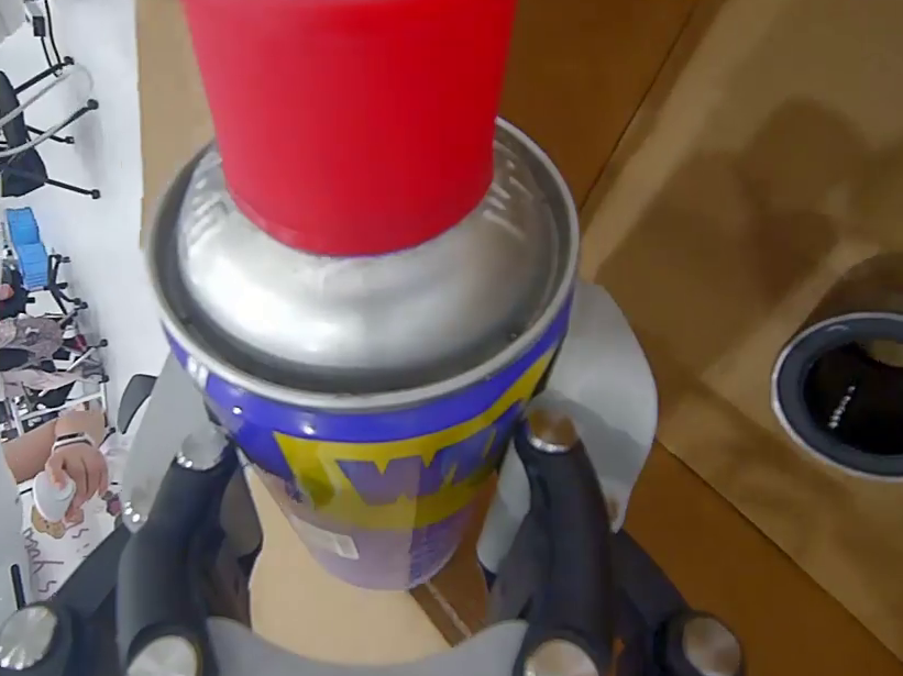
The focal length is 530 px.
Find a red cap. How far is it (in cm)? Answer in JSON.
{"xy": [347, 0], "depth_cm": 4.3}
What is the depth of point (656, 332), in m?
0.24
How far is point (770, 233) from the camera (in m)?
0.19
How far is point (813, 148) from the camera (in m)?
0.18
